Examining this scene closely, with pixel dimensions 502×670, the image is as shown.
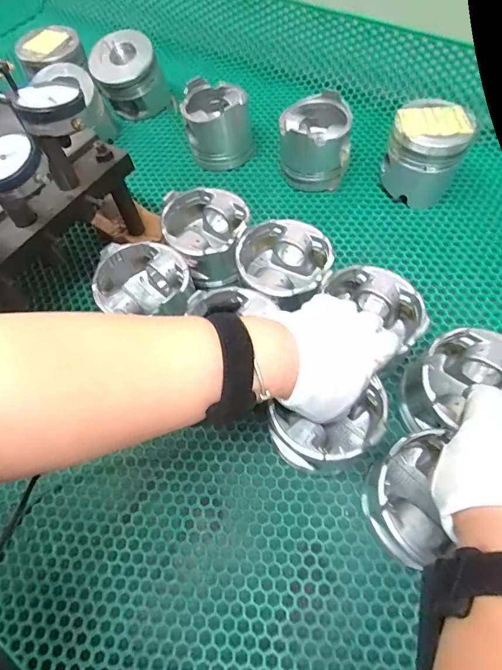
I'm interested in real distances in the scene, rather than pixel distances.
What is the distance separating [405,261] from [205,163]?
1.057 feet

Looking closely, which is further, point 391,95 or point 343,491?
point 391,95

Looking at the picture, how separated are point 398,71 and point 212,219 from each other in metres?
0.42

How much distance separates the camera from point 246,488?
0.39 meters

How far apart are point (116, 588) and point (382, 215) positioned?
52.3 centimetres

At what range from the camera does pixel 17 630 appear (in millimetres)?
345

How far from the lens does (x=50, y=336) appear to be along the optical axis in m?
0.22

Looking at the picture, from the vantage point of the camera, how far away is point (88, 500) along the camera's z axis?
15.43 inches

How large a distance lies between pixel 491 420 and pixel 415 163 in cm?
35.1

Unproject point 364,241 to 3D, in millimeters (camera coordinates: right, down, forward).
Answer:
(148, -122, 528)

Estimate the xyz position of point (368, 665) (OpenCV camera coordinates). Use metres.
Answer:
(0.093, 0.260, 0.319)

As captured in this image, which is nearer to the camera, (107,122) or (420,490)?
(420,490)

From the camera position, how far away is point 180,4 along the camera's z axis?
0.76 meters

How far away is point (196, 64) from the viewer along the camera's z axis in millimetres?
820

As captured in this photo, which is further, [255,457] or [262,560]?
[255,457]

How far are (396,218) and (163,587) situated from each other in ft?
1.65

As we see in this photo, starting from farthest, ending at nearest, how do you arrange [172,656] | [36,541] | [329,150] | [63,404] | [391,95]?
[391,95]
[329,150]
[36,541]
[172,656]
[63,404]

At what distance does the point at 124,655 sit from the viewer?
0.33 metres

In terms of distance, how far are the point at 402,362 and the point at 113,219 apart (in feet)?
1.39

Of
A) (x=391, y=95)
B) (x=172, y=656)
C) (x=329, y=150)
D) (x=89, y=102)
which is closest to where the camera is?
(x=172, y=656)

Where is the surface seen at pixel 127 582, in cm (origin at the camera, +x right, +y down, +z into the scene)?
(-10.8, 21.7, 35.5)

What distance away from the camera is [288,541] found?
36.4 cm

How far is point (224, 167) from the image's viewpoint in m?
0.60
